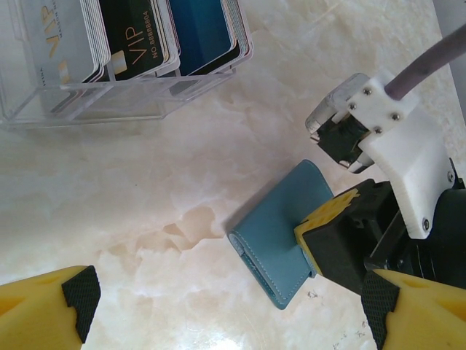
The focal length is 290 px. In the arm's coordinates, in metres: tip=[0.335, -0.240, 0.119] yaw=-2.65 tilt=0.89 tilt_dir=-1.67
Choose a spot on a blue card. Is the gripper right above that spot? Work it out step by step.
Blue card: at (199, 20)
Where the gripper would land: (135, 266)
Offset right in the image ≈ 0.002 m
Offset up in the image ≈ 0.128 m
Image right, in the arm's axes = (cos(yaw), sin(yaw)) = (cos(-2.65), sin(-2.65)) = (-0.882, -0.472)
Image up, in the arm's axes = (-sin(yaw), cos(yaw)) = (0.472, -0.882)
Move = offset right × image right + offset up × image up = 0.002 × (-0.882, -0.472) + 0.128 × (0.472, -0.882) = (0.059, -0.114) m
New position = tip + move = (0.335, -0.240) + (0.059, -0.114) = (0.394, -0.354) m
Distance to move = √(0.059² + (-0.114)²) = 0.128 m
Lined up (within 0.02 m)? 0.128 ≥ 0.02, so no
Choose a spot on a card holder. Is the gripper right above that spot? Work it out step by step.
Card holder: at (263, 238)
Where the gripper would land: (135, 266)
Offset right in the image ≈ 0.088 m
Offset up in the image ≈ 0.019 m
Image right, in the arm's axes = (cos(yaw), sin(yaw)) = (cos(-2.65), sin(-2.65)) = (-0.882, -0.472)
Image up, in the arm's axes = (-sin(yaw), cos(yaw)) = (0.472, -0.882)
Move = offset right × image right + offset up × image up = 0.088 × (-0.882, -0.472) + 0.019 × (0.472, -0.882) = (-0.069, -0.058) m
New position = tip + move = (0.335, -0.240) + (-0.069, -0.058) = (0.266, -0.298) m
Distance to move = √((-0.069)² + (-0.058)²) = 0.090 m
Lined up (within 0.02 m)? 0.090 ≥ 0.02, so no
